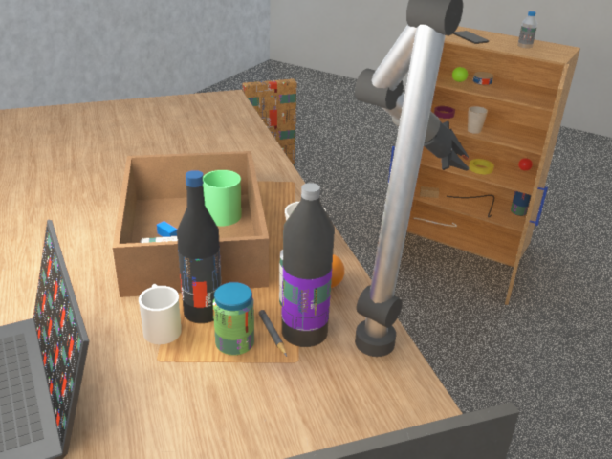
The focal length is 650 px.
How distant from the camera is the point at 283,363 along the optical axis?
1169 mm

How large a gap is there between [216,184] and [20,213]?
475 millimetres

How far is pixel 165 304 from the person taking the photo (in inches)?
48.59

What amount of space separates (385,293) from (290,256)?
17.8 cm

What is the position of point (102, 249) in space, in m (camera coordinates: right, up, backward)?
(-0.452, -0.044, -1.454)

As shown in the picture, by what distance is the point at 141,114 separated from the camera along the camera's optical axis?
2.11 metres

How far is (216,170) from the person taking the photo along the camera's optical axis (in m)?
1.56

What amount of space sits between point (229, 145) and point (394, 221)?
0.96 m

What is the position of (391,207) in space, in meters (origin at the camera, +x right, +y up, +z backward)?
(0.139, 0.035, -1.066)

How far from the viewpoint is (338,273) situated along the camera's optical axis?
1327mm

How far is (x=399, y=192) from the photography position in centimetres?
104.9

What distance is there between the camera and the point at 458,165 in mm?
1239

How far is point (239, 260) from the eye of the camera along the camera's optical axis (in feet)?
4.29

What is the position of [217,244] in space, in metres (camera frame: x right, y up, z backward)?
(-0.160, -0.027, -1.186)

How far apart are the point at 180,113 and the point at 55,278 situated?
3.790ft

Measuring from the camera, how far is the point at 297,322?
1.18m

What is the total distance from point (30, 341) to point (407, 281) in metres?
1.97
